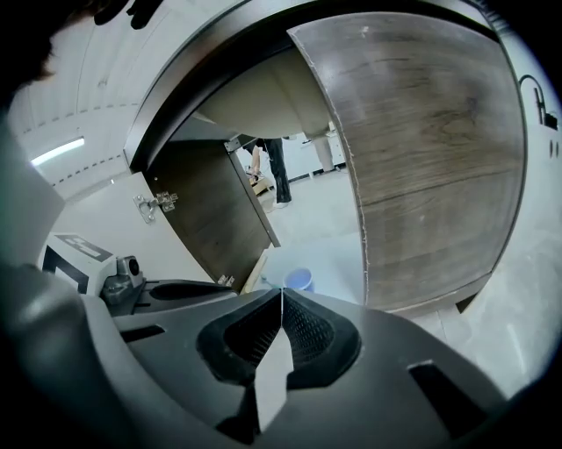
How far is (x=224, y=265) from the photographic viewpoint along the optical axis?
39.3cm

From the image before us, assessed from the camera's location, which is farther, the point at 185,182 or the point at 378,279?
the point at 185,182

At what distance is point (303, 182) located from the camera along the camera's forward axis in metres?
2.839

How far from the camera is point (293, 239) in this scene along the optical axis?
102.8cm

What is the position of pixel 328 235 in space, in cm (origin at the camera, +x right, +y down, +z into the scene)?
(32.3, 7.7, 88.8)

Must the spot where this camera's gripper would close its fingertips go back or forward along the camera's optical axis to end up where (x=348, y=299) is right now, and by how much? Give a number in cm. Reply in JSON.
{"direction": "forward", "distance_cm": 16.6}

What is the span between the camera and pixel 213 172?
0.434 m

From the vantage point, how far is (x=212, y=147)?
44.4cm

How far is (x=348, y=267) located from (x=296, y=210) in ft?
4.035

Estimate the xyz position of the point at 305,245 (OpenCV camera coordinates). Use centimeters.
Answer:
(9.2, 8.2, 51.9)

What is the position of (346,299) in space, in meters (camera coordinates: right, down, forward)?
(0.153, 0.179, 0.274)

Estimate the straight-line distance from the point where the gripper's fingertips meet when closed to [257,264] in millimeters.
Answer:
444

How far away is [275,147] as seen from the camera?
1.611 m

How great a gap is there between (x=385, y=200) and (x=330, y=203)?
129.2 centimetres

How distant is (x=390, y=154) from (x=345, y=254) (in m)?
0.350

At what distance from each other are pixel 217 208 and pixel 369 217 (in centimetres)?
42.9

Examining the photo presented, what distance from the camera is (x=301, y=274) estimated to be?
0.317 m

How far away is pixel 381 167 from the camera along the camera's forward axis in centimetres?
10.6

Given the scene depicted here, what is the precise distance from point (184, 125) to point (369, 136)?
0.410 m

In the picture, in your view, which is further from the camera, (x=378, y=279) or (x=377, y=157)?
(x=378, y=279)

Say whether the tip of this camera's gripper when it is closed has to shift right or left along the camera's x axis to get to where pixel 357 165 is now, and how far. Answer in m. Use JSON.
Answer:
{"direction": "right", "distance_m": 0.080}

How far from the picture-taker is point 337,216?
3.496ft

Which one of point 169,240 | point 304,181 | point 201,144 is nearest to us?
point 169,240

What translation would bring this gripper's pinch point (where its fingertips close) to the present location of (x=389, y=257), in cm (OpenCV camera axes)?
(15.4, -0.8, 4.4)

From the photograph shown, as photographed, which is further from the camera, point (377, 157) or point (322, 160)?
point (322, 160)

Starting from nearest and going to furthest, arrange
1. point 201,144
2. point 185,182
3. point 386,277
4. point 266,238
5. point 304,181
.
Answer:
1. point 386,277
2. point 185,182
3. point 201,144
4. point 266,238
5. point 304,181

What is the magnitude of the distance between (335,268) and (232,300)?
0.352 m
